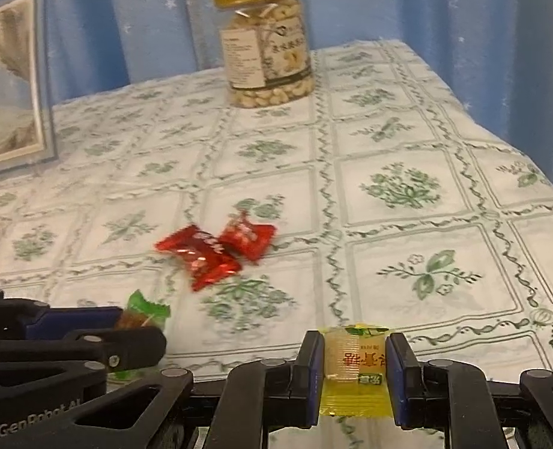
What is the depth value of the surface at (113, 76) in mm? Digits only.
767
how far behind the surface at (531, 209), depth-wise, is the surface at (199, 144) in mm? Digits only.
171
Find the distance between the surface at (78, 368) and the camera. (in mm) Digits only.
130
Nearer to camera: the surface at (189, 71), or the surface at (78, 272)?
surface at (78, 272)
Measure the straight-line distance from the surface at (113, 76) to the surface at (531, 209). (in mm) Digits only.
744
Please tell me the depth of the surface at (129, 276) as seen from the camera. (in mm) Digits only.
284
